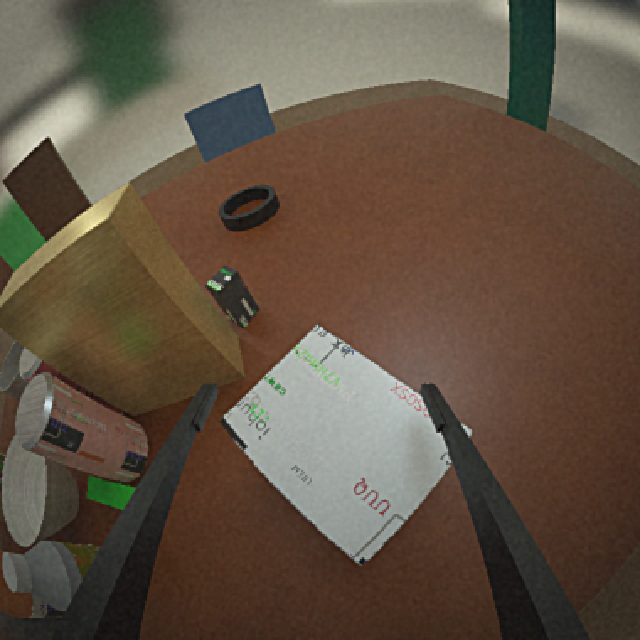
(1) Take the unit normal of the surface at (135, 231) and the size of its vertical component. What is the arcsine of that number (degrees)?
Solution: 0
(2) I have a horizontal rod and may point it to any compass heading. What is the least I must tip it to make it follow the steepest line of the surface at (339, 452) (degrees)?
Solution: 0
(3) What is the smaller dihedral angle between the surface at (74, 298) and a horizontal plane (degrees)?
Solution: 90
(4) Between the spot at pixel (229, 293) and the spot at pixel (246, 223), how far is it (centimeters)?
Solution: 17.4
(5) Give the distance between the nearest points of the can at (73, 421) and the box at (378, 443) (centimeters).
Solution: 12.8
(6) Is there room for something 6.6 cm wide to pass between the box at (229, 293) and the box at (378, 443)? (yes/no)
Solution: Yes
